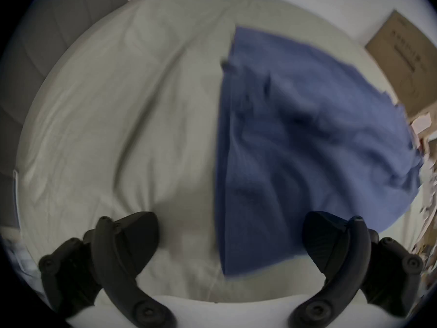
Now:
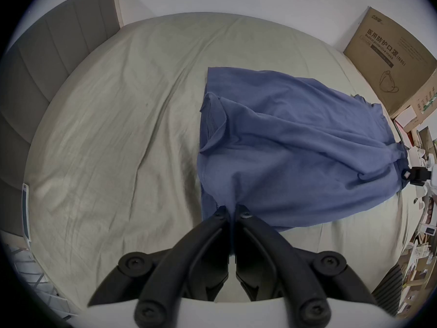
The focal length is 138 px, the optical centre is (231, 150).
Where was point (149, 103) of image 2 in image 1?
[153, 62]
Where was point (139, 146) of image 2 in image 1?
[131, 118]
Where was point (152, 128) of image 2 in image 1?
[153, 93]
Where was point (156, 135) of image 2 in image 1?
[158, 102]
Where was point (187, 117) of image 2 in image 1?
[206, 79]
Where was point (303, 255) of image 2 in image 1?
on the gripper
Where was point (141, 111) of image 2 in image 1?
[140, 72]
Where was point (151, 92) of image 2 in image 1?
[156, 50]
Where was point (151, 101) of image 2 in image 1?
[155, 60]
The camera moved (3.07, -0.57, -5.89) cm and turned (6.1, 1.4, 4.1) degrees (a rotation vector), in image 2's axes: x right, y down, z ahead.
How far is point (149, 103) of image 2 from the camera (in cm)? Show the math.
Match in image 1: (153, 62)
Lens distortion: too large to triangulate
Estimated depth ≈ 18.6 cm
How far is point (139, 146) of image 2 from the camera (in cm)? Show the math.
Match in image 1: (131, 118)
Lens distortion: too large to triangulate
Estimated depth ≈ 15.5 cm
